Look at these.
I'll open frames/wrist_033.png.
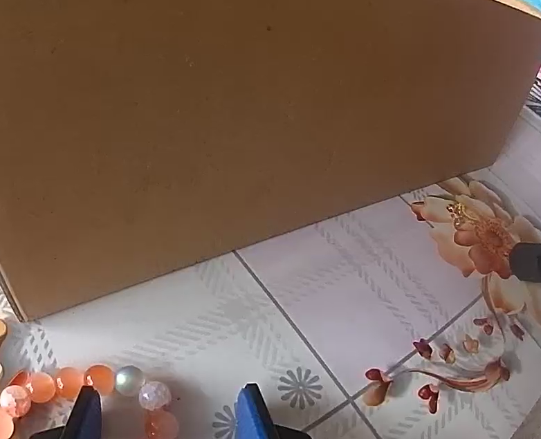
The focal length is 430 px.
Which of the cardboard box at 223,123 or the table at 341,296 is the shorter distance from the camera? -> The cardboard box
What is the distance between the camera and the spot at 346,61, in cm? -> 12.8cm
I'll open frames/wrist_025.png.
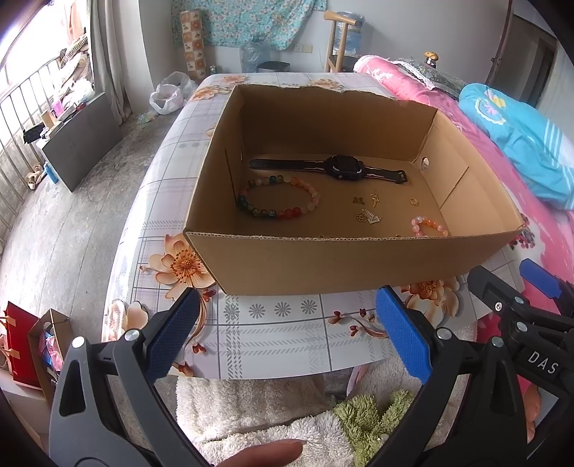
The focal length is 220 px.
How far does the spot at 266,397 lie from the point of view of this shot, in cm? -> 18.6cm
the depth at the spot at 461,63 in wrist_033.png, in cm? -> 16.2cm
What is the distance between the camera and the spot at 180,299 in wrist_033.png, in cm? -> 14.9cm
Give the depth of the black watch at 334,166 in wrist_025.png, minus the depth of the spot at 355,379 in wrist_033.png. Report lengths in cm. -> 14.9cm
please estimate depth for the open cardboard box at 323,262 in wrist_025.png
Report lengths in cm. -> 14.1cm
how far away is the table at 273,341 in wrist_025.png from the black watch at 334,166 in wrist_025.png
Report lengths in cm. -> 22.8cm
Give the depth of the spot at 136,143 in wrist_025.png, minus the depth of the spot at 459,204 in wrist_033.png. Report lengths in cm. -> 87.6cm
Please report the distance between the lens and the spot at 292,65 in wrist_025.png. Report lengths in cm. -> 168.6cm
